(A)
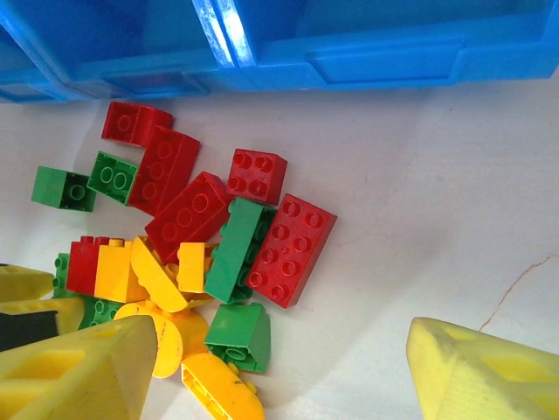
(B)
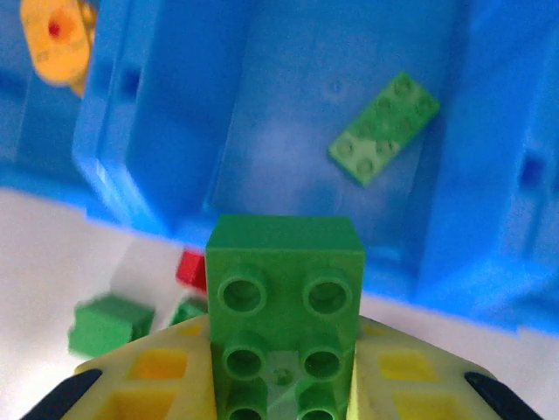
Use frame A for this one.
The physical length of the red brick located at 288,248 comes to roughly 0.063 m.
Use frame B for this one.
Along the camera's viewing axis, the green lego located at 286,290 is 0.070 m out.
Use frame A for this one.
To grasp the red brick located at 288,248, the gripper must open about 0.034 m.
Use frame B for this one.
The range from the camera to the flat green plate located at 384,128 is 0.201 m.
